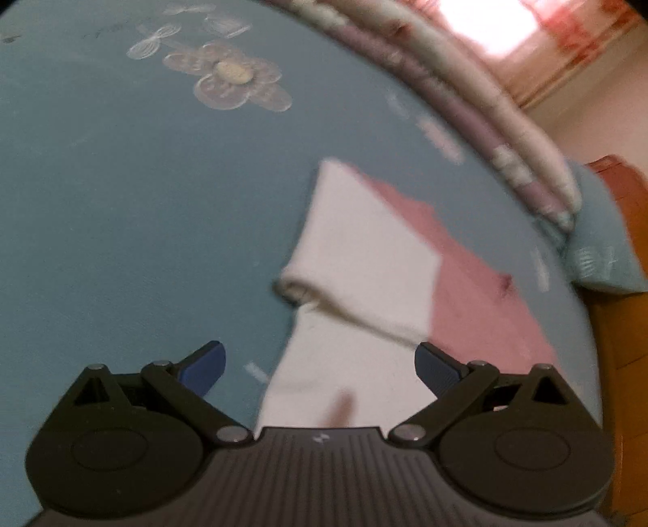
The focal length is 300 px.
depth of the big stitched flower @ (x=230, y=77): 0.270 metres.
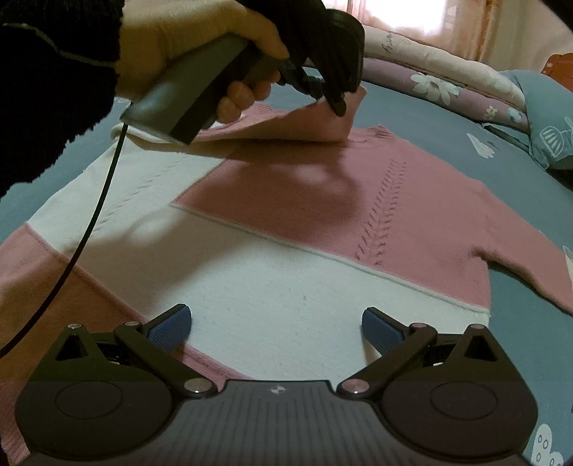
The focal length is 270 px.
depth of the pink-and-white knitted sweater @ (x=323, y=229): 0.209 metres.
